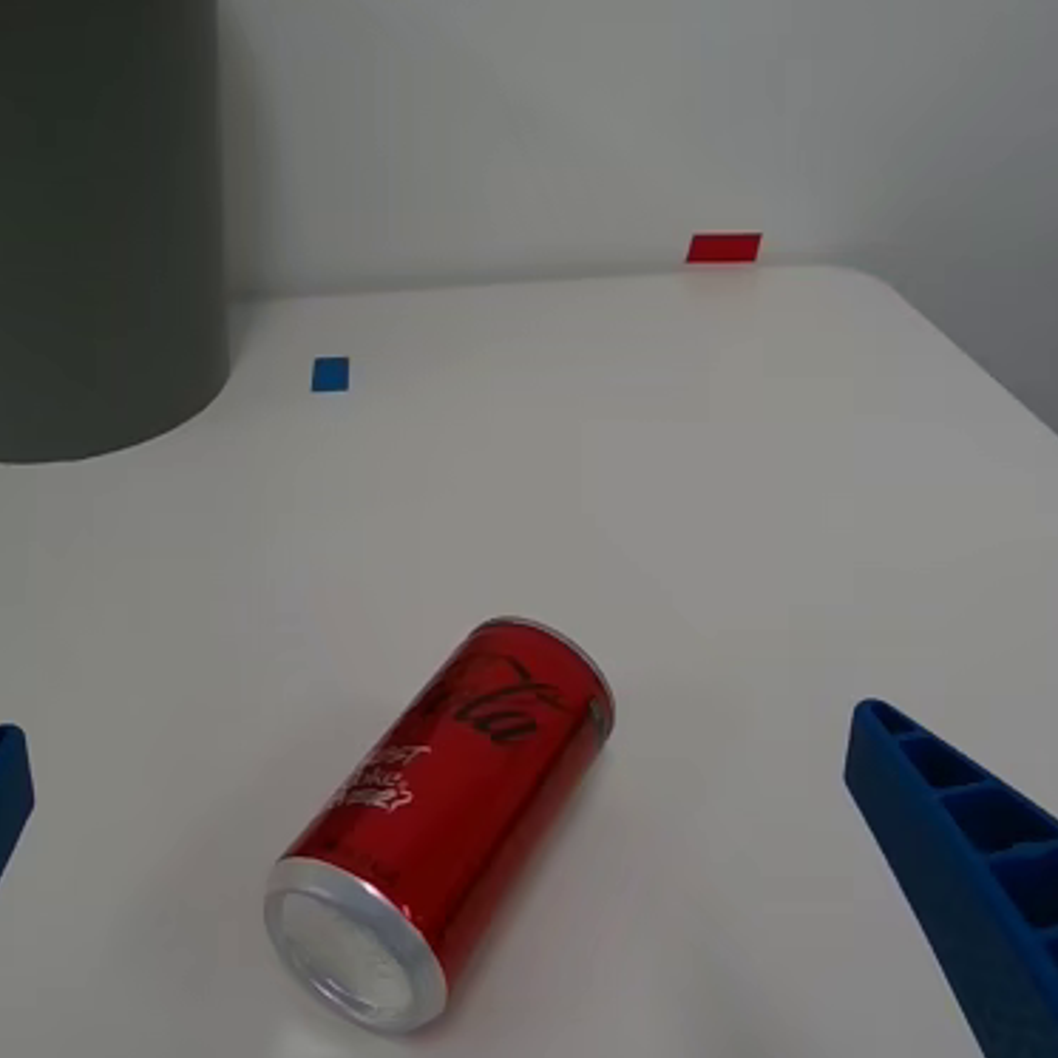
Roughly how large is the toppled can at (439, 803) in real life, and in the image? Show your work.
Physical span ≈ 11.5 cm
Edge pixels: (324, 998), (544, 628)
Span in the image = √((544 − 324)² + (998 − 628)²) = 430 px
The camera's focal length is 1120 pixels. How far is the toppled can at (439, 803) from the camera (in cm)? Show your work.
Distance from the camera = focal length × physical span / span in the image = 1120 × 11.5 / 430 = 30.0 cm
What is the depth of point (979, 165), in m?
0.671
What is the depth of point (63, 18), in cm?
41.2
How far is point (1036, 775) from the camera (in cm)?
34.0
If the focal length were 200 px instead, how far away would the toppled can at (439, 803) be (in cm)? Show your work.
Distance from the camera = focal length × physical span / span in the image = 200 × 11.5 / 430 = 5.3 cm
